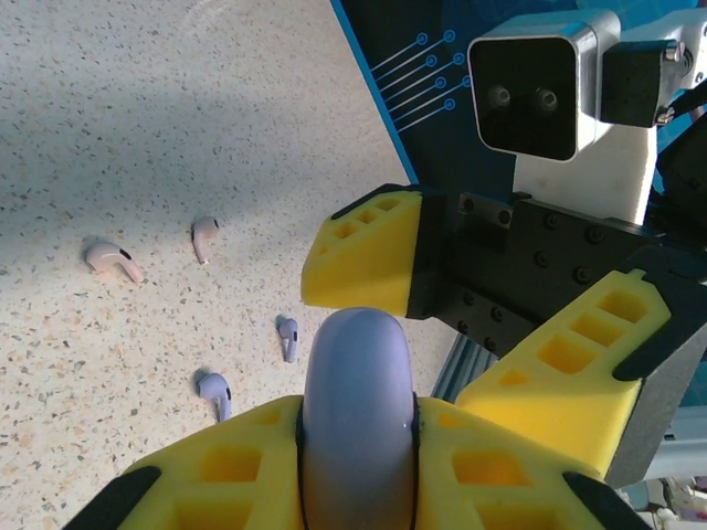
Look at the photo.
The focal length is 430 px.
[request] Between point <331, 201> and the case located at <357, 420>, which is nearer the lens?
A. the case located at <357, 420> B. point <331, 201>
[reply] A
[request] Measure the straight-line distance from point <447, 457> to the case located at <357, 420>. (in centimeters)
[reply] 1.5 centimetres.
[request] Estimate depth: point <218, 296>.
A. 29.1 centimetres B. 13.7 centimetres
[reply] A
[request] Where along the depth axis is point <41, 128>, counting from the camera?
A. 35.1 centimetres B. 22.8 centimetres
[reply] B
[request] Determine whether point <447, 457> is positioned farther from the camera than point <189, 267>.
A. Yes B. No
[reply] B
